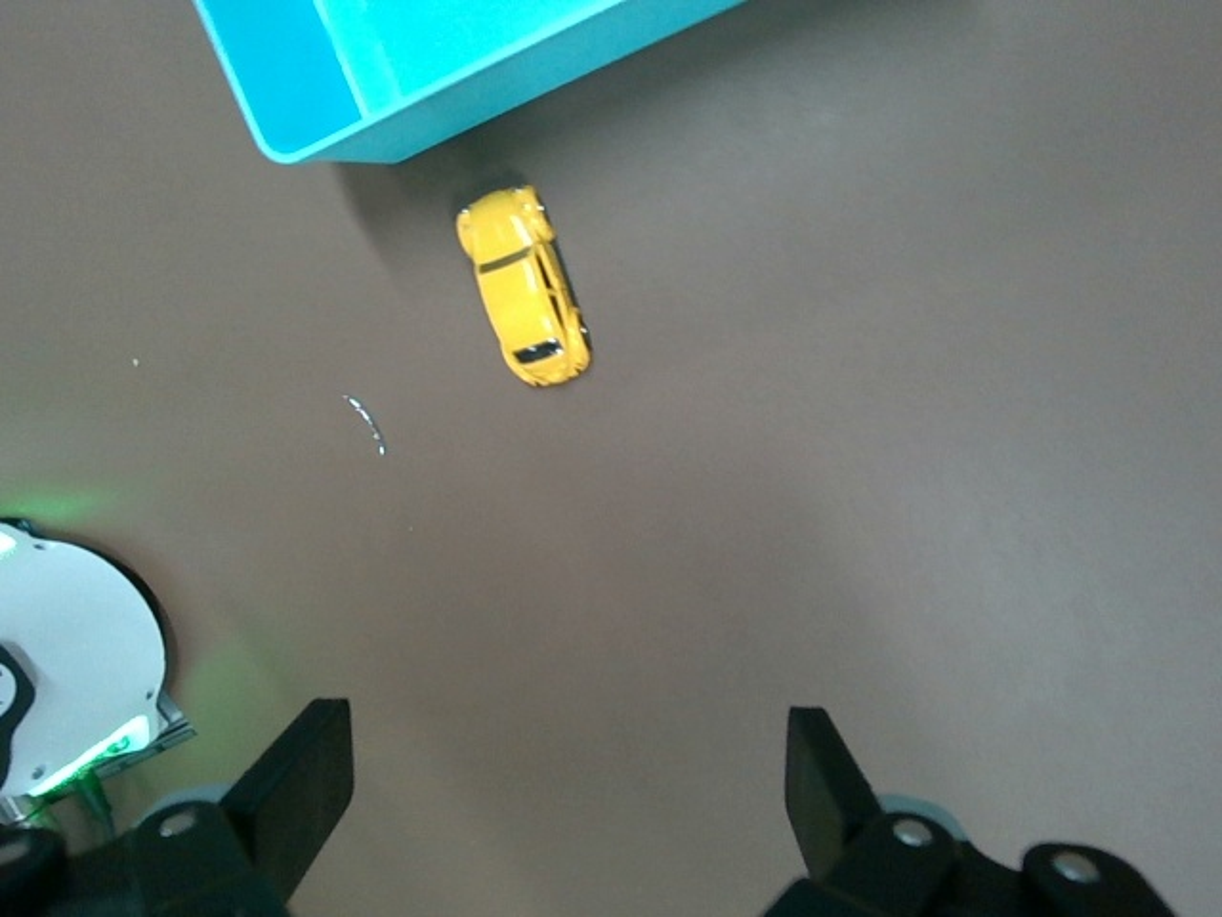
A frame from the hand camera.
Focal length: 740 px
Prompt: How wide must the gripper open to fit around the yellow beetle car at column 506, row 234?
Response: 4.4 cm

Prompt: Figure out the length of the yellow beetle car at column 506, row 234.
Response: 10.5 cm

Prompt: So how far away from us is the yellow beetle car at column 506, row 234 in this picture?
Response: 38.3 cm

